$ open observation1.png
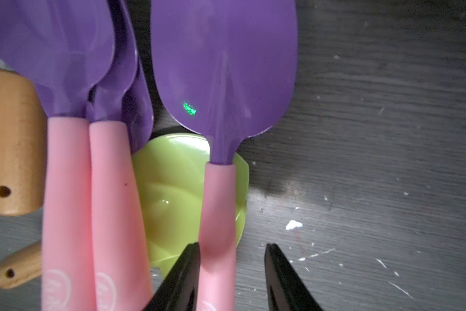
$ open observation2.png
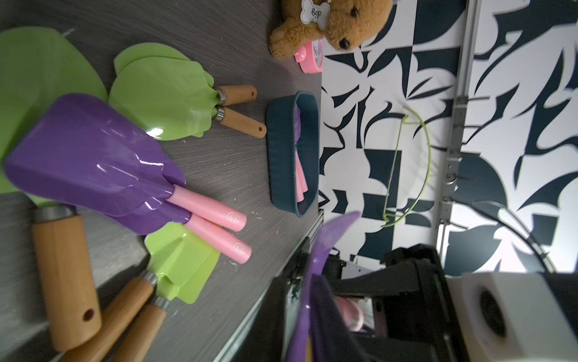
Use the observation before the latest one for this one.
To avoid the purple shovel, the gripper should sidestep right.
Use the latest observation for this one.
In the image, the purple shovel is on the left.
